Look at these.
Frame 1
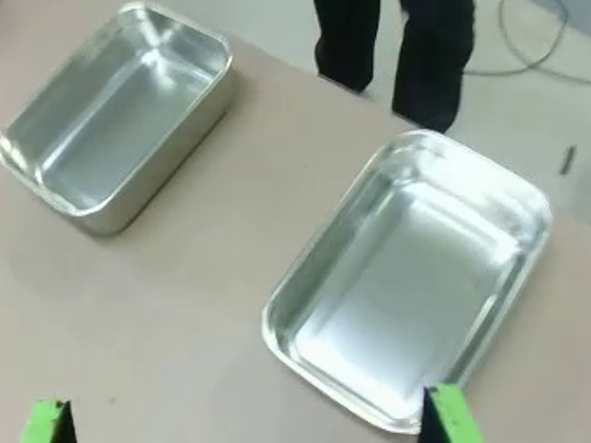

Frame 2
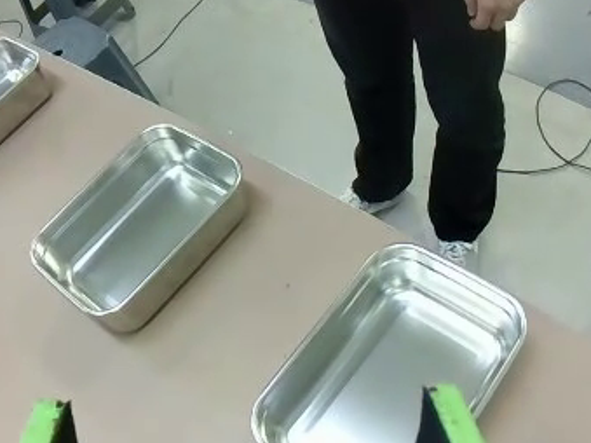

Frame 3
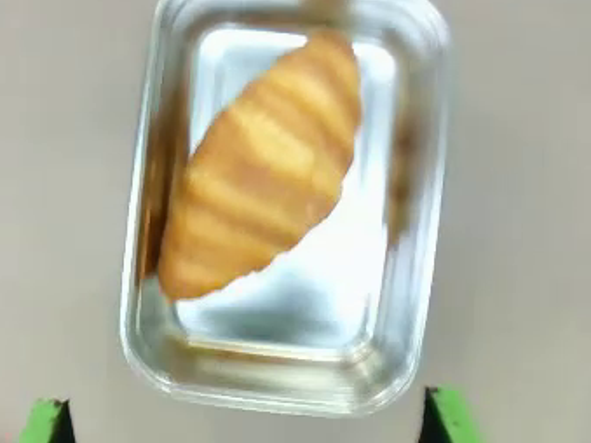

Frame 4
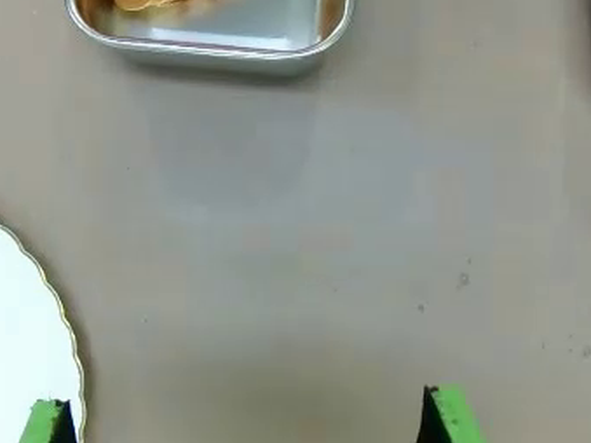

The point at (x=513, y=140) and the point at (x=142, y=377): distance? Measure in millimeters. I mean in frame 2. 1434 mm
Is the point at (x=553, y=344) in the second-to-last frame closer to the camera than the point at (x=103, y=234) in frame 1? yep
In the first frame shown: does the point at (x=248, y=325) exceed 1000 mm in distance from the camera nope
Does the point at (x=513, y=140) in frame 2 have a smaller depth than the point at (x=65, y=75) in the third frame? nope
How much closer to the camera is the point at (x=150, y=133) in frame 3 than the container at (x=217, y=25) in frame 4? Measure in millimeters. 59 mm
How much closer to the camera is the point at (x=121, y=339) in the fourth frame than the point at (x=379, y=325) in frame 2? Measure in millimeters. 183 mm
